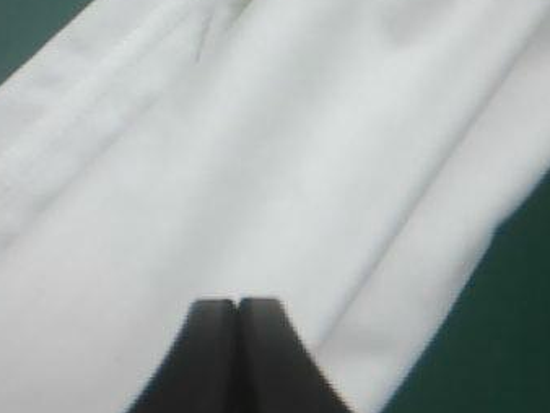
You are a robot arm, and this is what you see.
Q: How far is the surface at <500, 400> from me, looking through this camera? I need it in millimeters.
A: 268 millimeters
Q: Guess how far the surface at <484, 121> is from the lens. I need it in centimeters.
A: 27.4 centimeters
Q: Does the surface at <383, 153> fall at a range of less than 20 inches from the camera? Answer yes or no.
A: yes
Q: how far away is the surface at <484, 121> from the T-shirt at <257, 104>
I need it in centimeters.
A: 8.1 centimeters
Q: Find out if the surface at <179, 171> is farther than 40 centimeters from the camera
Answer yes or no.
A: no
